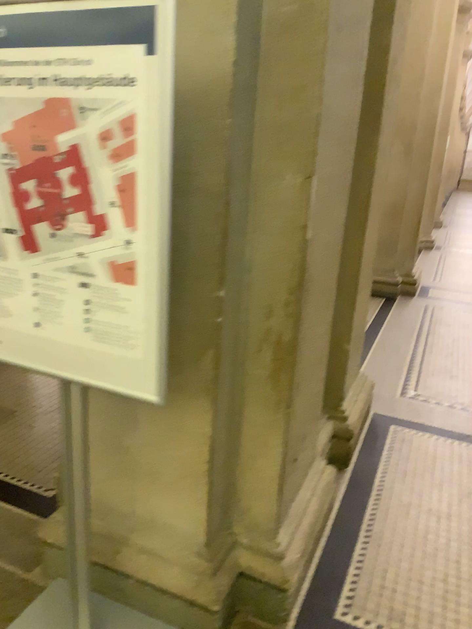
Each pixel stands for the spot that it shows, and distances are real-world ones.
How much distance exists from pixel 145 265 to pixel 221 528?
1052 millimetres

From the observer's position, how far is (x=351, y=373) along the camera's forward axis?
2.90 m

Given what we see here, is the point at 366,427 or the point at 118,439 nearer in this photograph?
the point at 118,439

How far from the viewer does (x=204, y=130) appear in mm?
1356

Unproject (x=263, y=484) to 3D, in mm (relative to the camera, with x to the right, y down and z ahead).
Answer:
(94, 594, 1755)

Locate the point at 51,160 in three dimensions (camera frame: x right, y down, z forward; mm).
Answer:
(-413, -333, 1176)

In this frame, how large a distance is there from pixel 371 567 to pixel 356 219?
4.96 ft

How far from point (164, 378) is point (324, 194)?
74cm

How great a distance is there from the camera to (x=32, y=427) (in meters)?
2.86

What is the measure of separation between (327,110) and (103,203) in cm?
73

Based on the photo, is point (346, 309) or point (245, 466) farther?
point (346, 309)

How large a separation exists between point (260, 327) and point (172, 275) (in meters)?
0.32

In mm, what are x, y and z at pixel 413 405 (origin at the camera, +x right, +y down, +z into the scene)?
(1182, 650, 3465)

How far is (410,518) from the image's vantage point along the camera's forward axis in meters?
2.33

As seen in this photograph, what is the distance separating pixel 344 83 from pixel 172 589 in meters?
1.68

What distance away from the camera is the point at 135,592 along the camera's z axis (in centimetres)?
176

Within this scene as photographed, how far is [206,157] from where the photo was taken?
1370 mm

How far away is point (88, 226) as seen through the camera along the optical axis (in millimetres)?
1175

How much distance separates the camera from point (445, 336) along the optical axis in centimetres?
480

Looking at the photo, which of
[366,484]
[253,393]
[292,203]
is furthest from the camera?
[366,484]

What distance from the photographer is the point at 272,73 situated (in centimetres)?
142

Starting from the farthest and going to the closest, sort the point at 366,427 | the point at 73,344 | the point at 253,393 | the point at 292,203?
the point at 366,427, the point at 253,393, the point at 292,203, the point at 73,344
